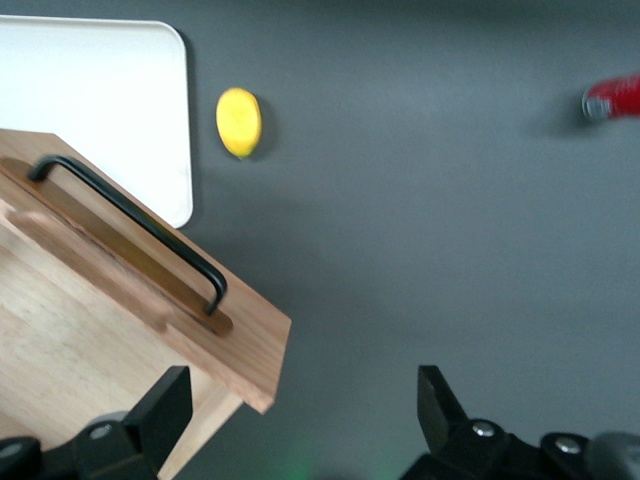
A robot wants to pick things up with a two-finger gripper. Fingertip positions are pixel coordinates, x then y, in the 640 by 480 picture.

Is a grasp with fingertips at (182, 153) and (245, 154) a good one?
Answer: No

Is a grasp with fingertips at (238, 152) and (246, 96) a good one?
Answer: No

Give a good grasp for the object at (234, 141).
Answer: [[215, 125], [270, 125]]

